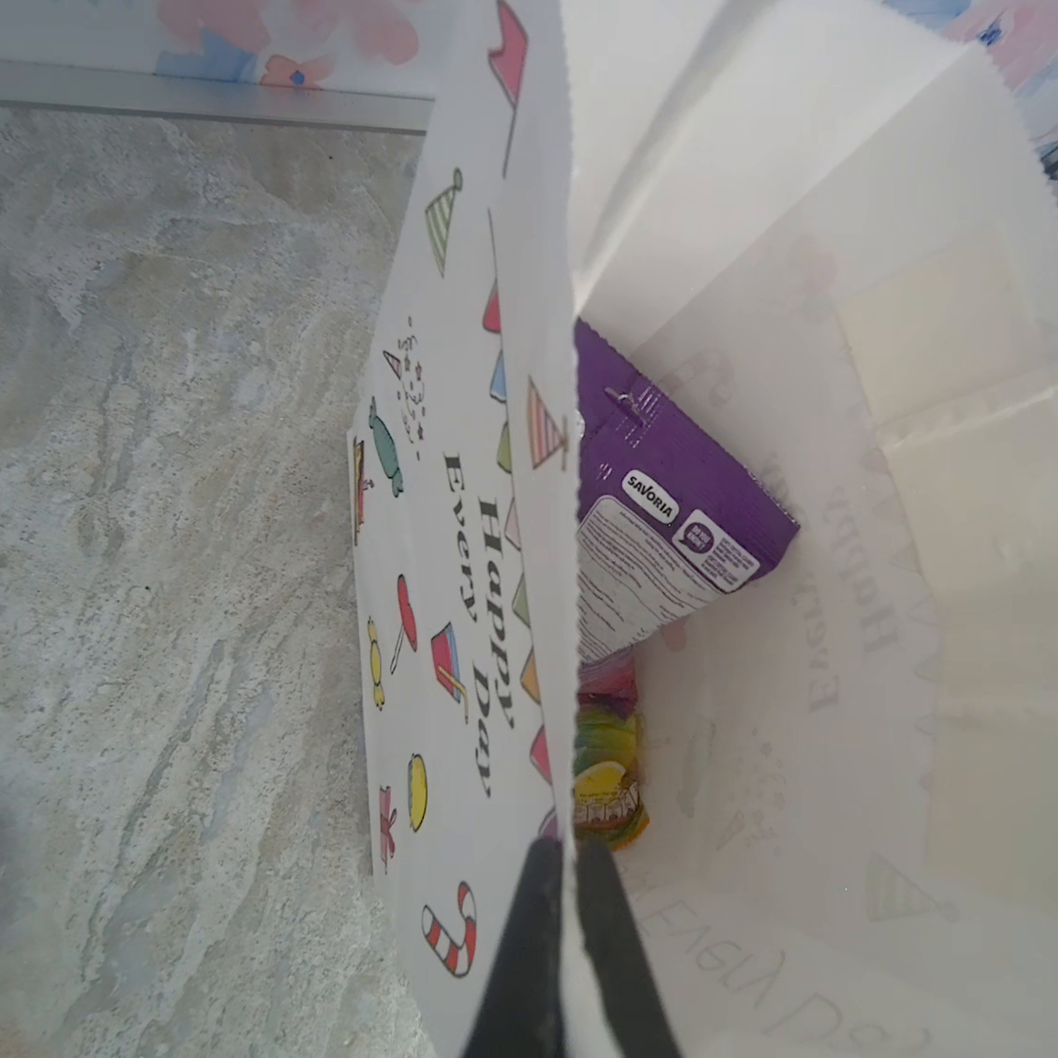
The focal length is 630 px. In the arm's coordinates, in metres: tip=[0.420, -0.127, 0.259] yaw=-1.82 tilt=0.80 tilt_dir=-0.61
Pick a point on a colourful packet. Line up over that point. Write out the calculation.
Colourful packet: pixel (608, 761)
Spot straight below the gripper: (404, 749)
Offset right in the picture ~ 0.092 m
Offset up in the picture ~ -0.005 m
Picture right, in the arm's axes = (cos(yaw), sin(yaw)) = (cos(-1.82), sin(-1.82)) = (-0.247, -0.969)
Picture up, in the arm's axes = (-sin(yaw), cos(yaw)) = (0.969, -0.247)
Move = offset right * picture right + offset up * picture up = 0.092 * (-0.247, -0.969) + (-0.005) * (0.969, -0.247) = (-0.028, -0.088) m
New position = tip + move = (0.420, -0.127) + (-0.028, -0.088) = (0.392, -0.215) m
Length of the move = sqrt((-0.028)**2 + (-0.088)**2) = 0.092 m
Lined up already (within 0.02 m)? 0.092 >= 0.02, so no
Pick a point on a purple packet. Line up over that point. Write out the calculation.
Purple packet: pixel (675, 509)
Spot straight below the gripper: (404, 749)
Offset right in the picture ~ 0.073 m
Offset up in the picture ~ 0.083 m
Picture right, in the arm's axes = (cos(yaw), sin(yaw)) = (cos(-1.82), sin(-1.82)) = (-0.247, -0.969)
Picture up, in the arm's axes = (-sin(yaw), cos(yaw)) = (0.969, -0.247)
Move = offset right * picture right + offset up * picture up = 0.073 * (-0.247, -0.969) + 0.083 * (0.969, -0.247) = (0.062, -0.091) m
New position = tip + move = (0.420, -0.127) + (0.062, -0.091) = (0.482, -0.218) m
Length of the move = sqrt(0.062**2 + (-0.091)**2) = 0.110 m
Lined up already (within 0.02 m)? 0.110 >= 0.02, so no
